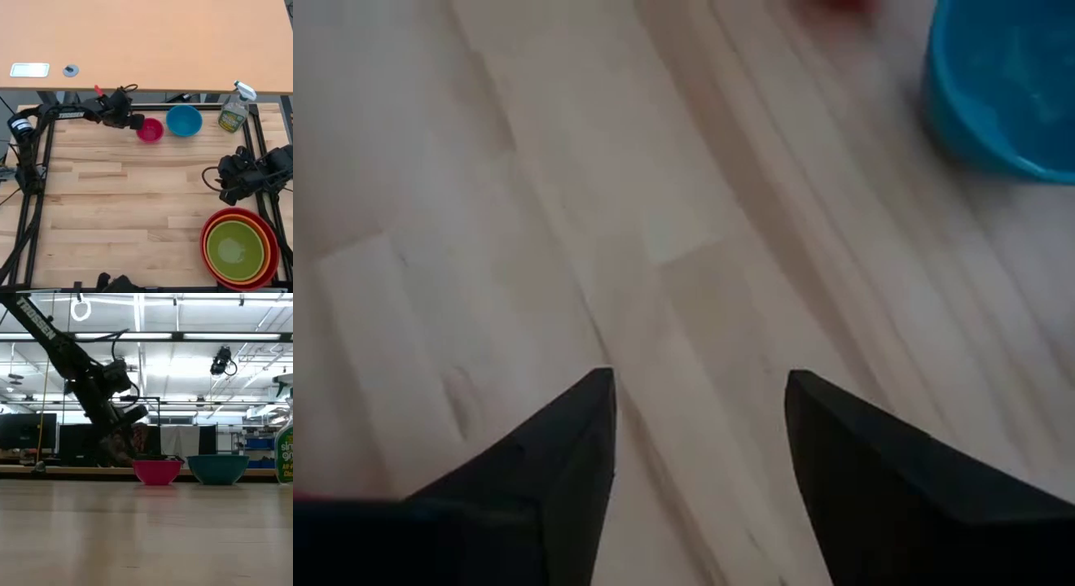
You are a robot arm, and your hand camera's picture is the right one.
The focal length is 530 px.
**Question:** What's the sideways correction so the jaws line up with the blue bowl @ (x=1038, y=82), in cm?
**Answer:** right: 25.1

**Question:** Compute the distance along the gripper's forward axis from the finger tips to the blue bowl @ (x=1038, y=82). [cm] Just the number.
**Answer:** 28.3

